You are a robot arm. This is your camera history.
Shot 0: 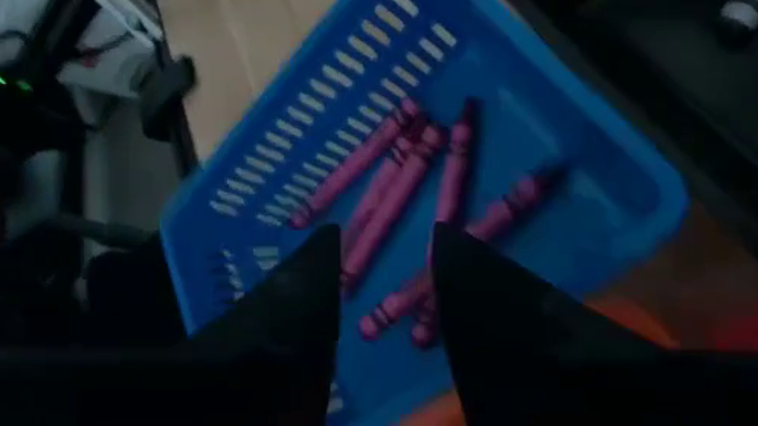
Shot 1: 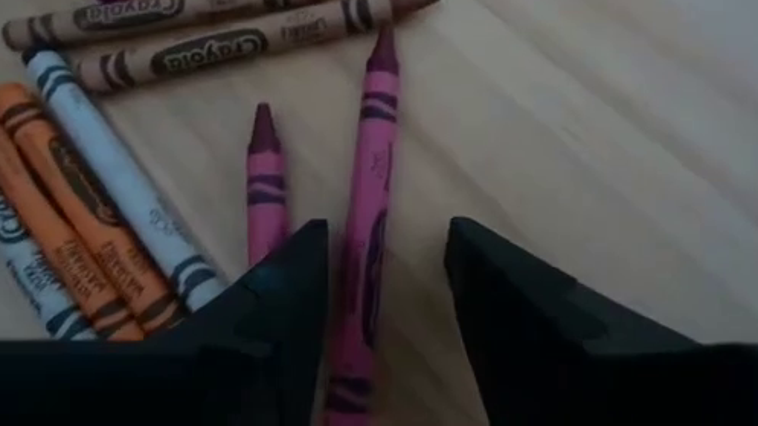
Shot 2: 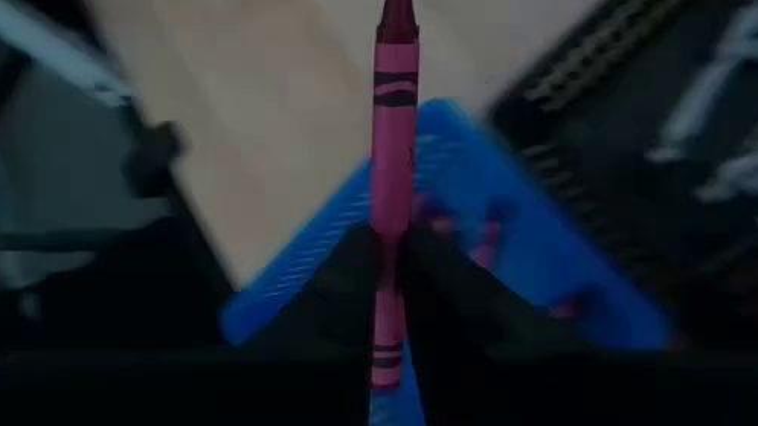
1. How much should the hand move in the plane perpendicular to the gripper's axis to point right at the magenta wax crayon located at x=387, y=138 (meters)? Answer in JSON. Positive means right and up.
{"right_m": -0.003, "up_m": 0.027}
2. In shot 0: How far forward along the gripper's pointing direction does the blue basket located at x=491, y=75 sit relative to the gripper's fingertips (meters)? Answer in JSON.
{"result_m": 0.084}
